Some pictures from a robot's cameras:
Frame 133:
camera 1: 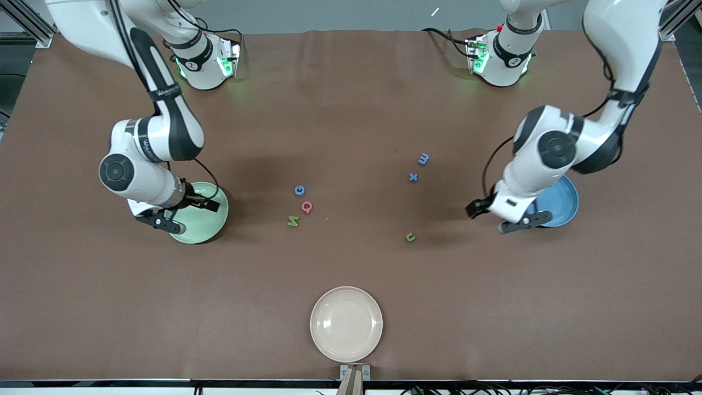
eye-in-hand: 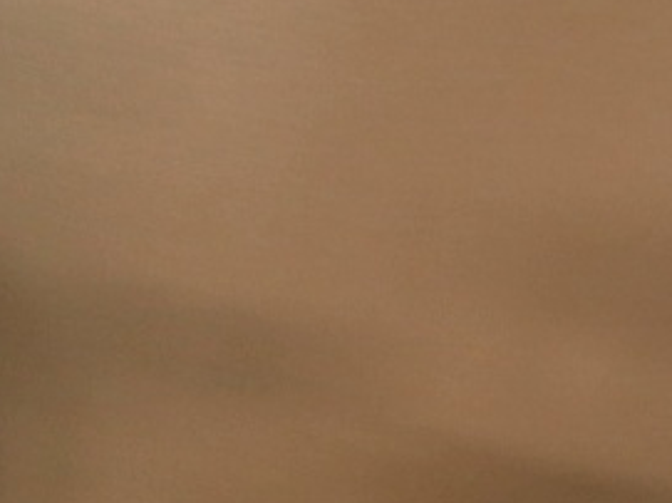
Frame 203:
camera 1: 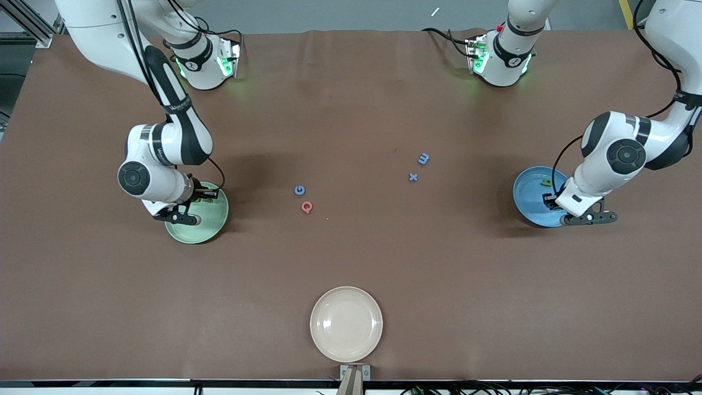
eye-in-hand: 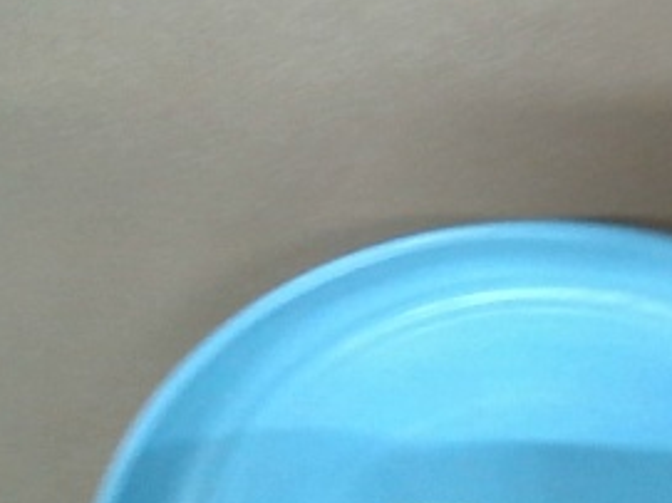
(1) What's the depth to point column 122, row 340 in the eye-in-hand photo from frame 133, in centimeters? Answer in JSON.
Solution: {"estimate_cm": 28.9}
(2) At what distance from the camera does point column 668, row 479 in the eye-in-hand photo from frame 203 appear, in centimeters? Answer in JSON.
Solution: {"estimate_cm": 19.0}
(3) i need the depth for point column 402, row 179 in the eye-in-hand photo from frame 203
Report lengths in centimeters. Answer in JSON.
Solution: {"estimate_cm": 20.1}
